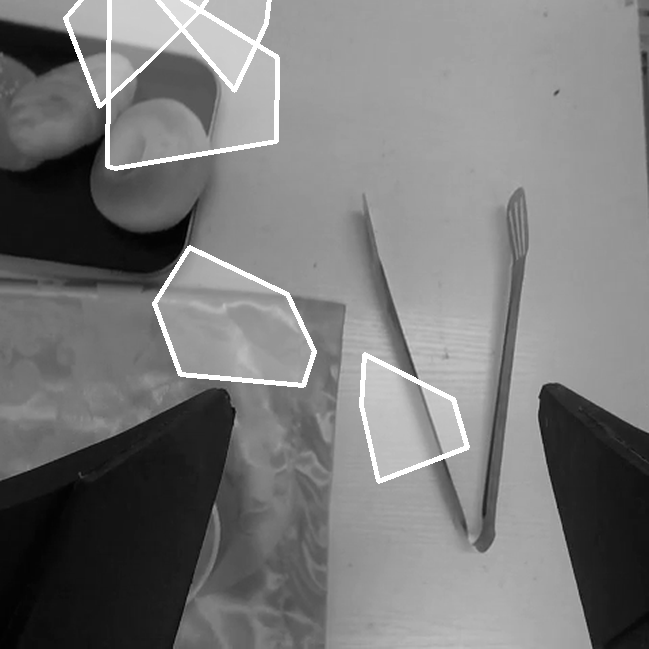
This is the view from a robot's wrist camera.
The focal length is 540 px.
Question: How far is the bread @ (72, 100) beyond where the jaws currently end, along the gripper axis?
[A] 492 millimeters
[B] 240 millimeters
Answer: [B] 240 millimeters

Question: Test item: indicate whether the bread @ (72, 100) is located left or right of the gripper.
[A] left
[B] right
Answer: [A] left

